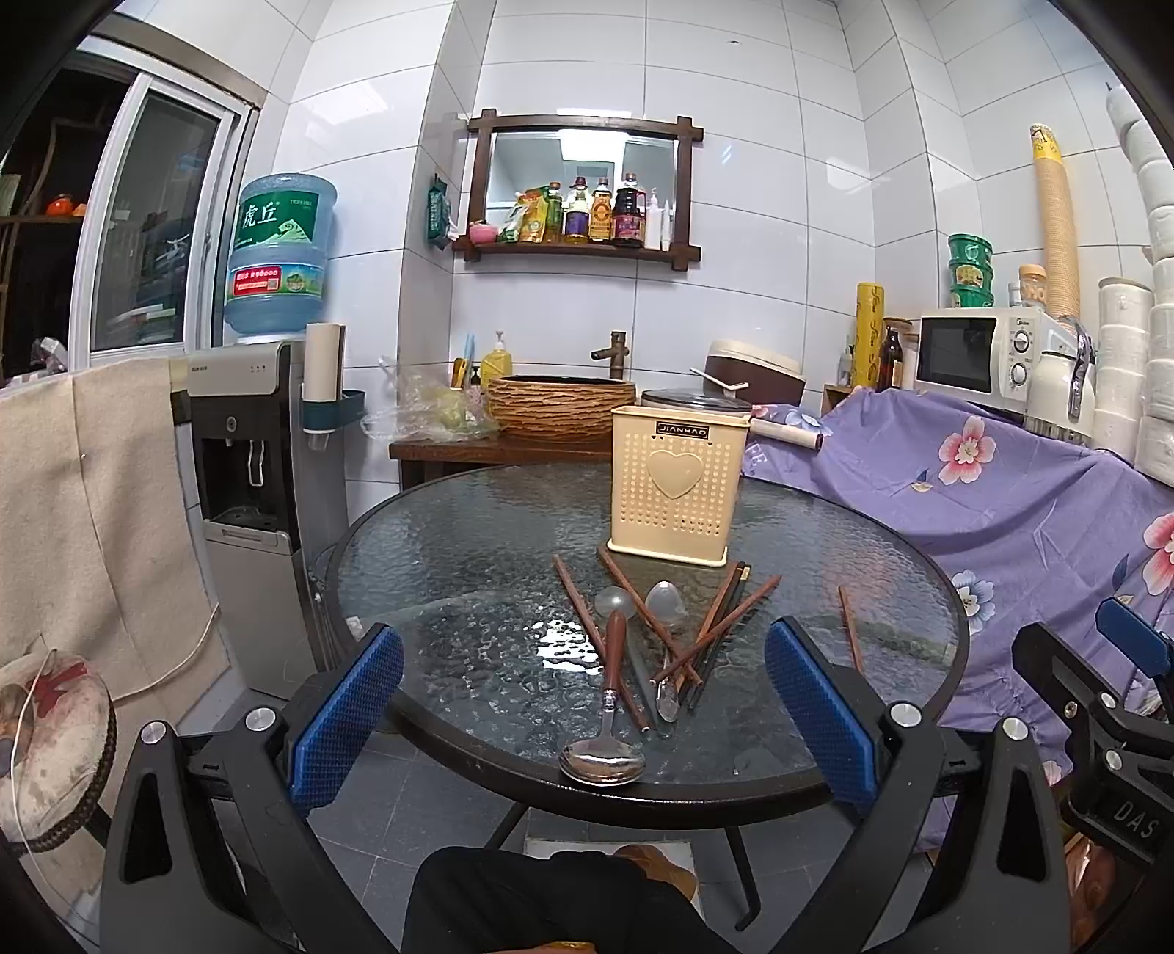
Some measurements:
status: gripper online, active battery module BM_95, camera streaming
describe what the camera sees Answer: Two blue-padded grippers reach toward a round glass table with scattered chopsticks, spoons and a cream holder, with a water dispenser, mirror shelf and microwave around it.
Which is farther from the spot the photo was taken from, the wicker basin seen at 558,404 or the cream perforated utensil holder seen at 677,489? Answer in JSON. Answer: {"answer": "wicker basin"}
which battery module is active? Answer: BM_95
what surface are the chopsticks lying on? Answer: a round textured glass table
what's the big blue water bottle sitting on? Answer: The blue water bottle is on top of the grey and black water dispenser.
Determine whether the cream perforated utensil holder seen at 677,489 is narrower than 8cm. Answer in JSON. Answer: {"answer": false}
